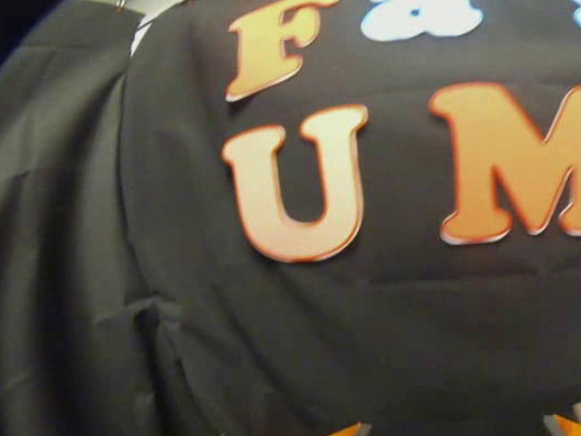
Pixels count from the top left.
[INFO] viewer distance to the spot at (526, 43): 447 mm.
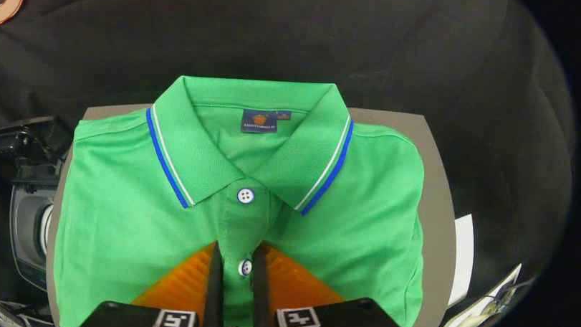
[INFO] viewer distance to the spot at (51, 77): 350 mm.
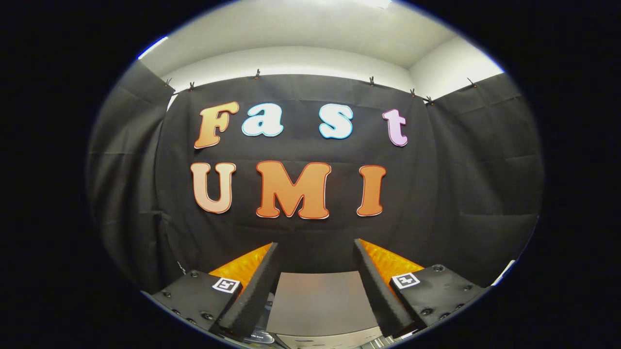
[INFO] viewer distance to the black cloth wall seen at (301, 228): 733 mm.
